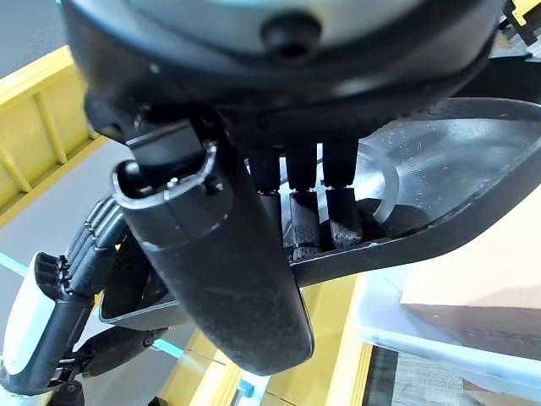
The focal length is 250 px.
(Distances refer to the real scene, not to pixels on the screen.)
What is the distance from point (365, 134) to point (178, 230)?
67 mm

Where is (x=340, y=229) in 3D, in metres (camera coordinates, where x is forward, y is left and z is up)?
(0.112, -0.032, -0.009)

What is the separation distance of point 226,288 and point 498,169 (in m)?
0.141

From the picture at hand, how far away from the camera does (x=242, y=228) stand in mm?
70

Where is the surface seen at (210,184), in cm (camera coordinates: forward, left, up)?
(6.3, 1.4, 0.6)

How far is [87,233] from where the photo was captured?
23.0 cm

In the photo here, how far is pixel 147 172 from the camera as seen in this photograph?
65 mm

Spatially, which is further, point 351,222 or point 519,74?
point 519,74

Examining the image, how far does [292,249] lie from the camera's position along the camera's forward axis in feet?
0.380

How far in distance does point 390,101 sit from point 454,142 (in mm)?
127

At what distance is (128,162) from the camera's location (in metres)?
0.068

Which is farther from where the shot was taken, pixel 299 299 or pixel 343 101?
pixel 299 299

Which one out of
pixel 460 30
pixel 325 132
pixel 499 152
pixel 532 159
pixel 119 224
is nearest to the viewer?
pixel 460 30

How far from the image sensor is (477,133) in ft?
0.484

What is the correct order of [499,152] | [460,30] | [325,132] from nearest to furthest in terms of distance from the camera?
[460,30] < [325,132] < [499,152]

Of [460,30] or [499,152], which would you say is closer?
[460,30]

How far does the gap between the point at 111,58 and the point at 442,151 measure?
0.167 metres

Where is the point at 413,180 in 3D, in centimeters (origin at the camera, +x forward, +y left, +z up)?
(14.3, -8.2, 1.6)

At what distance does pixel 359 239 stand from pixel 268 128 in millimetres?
67

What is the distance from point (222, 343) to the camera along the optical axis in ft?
0.291

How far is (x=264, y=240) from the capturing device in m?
0.077

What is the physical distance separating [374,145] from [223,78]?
15.6cm

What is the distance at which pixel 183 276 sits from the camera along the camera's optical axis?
7.2cm
